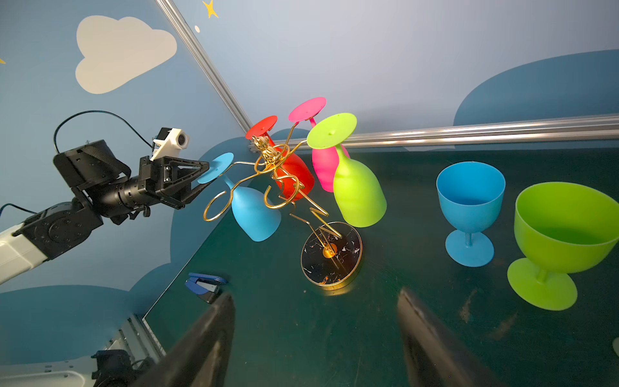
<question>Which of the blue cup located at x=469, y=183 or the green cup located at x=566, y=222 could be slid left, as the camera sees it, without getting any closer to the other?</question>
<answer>The blue cup.</answer>
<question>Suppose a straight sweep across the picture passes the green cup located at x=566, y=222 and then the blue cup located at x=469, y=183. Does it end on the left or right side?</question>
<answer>Left.</answer>
